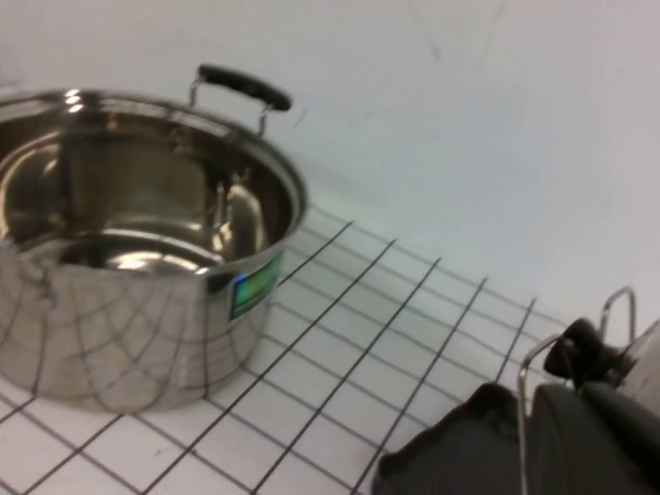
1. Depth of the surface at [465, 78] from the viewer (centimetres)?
52.1
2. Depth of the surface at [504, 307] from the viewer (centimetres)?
58.2
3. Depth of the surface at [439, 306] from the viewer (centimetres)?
56.3
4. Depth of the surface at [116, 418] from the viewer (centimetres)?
38.8
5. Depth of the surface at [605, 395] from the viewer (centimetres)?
10.8
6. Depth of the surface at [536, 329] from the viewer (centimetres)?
56.4
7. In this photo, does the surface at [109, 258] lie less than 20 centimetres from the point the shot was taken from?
No.
